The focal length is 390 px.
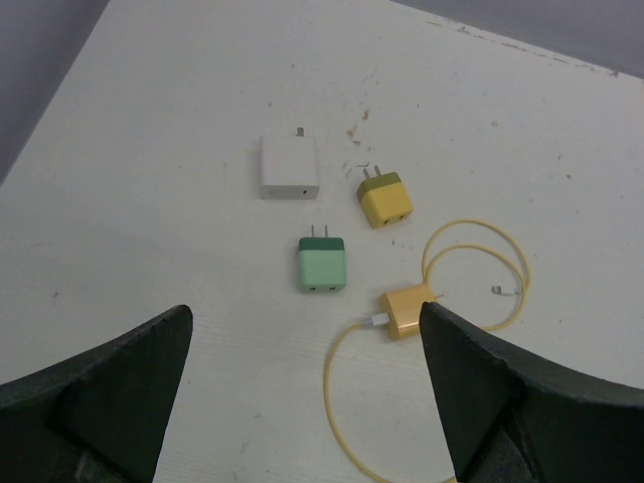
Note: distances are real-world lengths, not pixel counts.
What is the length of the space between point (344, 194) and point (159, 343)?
301 mm

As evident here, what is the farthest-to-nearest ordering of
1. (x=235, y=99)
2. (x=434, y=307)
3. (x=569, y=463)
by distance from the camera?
(x=235, y=99), (x=434, y=307), (x=569, y=463)

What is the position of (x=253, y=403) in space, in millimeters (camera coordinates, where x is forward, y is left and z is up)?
(317, 61, -128)

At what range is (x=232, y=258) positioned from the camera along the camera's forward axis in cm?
35.6

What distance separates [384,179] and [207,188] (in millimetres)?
171

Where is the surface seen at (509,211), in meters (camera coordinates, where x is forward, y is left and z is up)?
(0.429, -0.199, 0.036)

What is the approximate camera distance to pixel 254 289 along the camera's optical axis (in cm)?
34.9

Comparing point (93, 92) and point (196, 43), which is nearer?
point (93, 92)

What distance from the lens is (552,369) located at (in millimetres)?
84

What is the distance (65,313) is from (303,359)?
19.7 centimetres

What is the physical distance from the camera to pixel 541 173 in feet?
1.50

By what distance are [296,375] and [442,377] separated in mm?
228

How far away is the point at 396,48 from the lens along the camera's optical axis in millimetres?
492

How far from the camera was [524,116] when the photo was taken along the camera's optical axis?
1.598ft

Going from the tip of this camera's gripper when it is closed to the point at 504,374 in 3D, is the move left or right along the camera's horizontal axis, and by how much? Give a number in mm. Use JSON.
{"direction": "right", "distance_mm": 45}

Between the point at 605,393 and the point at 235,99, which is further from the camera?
the point at 235,99

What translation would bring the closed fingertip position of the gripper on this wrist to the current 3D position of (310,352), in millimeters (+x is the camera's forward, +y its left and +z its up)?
(191, 7, -69)

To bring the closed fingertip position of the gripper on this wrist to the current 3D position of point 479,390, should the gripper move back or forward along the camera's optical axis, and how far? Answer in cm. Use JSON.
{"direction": "back", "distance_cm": 5.4}

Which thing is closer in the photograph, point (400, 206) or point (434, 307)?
point (434, 307)

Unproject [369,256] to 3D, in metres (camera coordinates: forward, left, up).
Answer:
(0.381, -0.040, -0.011)

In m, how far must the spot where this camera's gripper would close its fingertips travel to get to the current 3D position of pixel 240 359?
0.20

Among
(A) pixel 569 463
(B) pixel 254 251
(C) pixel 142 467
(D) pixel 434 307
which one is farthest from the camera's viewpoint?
(B) pixel 254 251

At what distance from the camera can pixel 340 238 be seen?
351 millimetres

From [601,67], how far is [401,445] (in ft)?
1.89

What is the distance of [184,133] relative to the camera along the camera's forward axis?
39.4 centimetres

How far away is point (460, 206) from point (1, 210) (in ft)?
1.42

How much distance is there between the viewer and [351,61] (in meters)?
0.47
